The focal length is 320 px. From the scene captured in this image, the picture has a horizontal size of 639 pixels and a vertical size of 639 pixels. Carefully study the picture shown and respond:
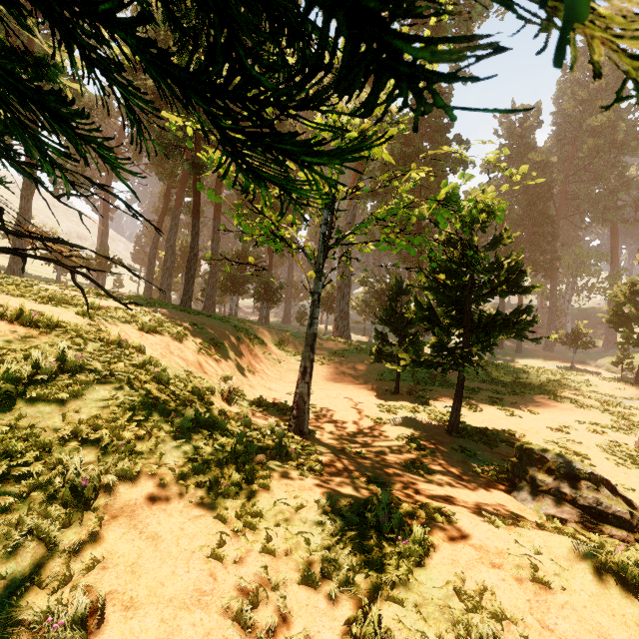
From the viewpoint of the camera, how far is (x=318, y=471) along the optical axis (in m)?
7.05

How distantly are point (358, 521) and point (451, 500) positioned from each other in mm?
2787

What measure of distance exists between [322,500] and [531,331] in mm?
8723

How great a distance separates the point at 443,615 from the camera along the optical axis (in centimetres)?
391

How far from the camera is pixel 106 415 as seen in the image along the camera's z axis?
19.3ft

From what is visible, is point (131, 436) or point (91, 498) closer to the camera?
point (91, 498)

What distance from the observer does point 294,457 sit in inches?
292

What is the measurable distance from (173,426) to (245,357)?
10.2m

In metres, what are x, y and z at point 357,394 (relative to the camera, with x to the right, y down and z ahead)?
(1.96, 3.85, 16.31)

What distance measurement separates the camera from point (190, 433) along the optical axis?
6.68 metres

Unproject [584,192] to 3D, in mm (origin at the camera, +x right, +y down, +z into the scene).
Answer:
(39618, -19025, 47750)

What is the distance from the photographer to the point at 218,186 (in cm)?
3066

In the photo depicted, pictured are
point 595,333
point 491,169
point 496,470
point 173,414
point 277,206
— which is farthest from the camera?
point 595,333

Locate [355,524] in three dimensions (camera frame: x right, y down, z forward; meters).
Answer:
(0.60, 3.39, 5.29)

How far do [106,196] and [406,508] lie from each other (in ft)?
149

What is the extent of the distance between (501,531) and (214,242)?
30.1 meters

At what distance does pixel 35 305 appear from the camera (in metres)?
9.50

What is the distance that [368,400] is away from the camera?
15289mm

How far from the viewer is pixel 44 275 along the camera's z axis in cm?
4572

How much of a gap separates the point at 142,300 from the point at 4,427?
14.0m

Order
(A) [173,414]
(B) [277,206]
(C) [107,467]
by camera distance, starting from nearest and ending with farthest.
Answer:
1. (C) [107,467]
2. (A) [173,414]
3. (B) [277,206]

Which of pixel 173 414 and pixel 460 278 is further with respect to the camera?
pixel 460 278

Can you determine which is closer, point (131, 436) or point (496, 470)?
point (131, 436)
